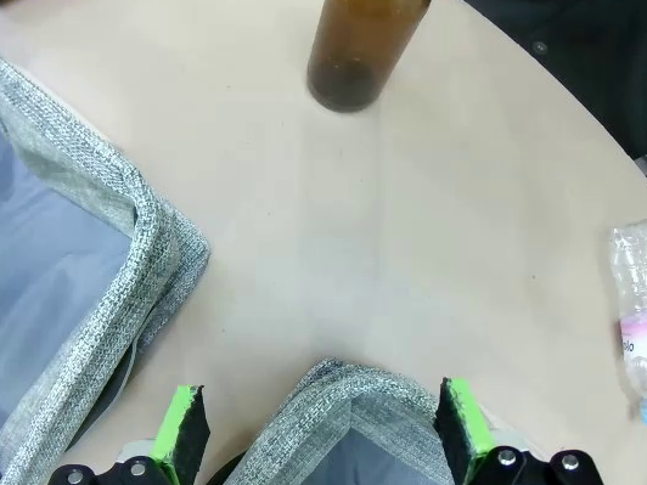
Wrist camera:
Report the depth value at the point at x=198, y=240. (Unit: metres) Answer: 0.260 m, roughly.
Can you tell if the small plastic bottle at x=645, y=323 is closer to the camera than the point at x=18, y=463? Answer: No.
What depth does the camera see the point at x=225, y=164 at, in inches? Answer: 10.9 in from the camera.
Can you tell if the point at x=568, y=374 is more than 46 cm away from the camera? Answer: No.
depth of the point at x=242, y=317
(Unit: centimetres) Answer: 25.8 cm from the camera.
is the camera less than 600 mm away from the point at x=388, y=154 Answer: Yes.
